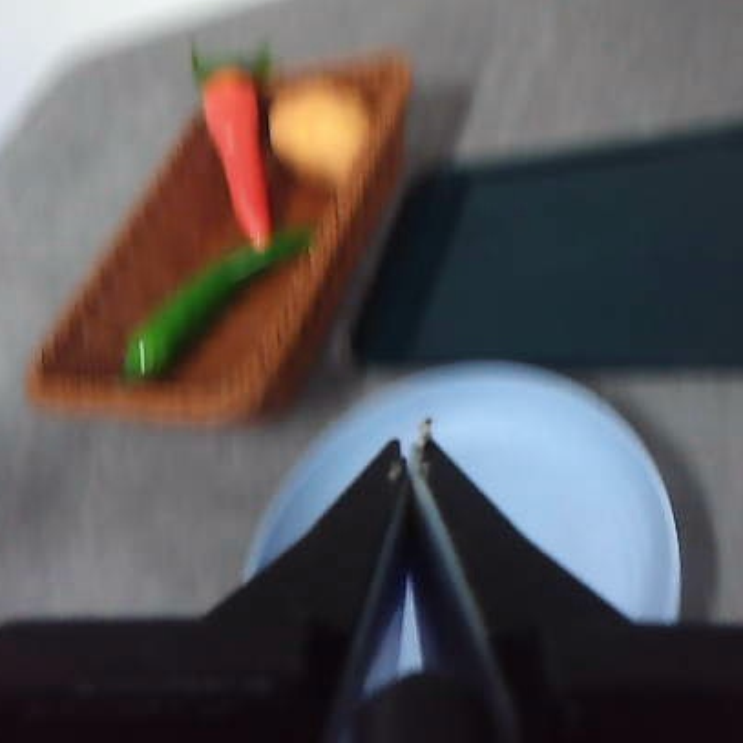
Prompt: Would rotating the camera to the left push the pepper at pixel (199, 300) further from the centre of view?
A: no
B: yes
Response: A

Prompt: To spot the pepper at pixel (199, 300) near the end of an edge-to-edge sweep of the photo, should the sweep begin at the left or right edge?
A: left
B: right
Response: B

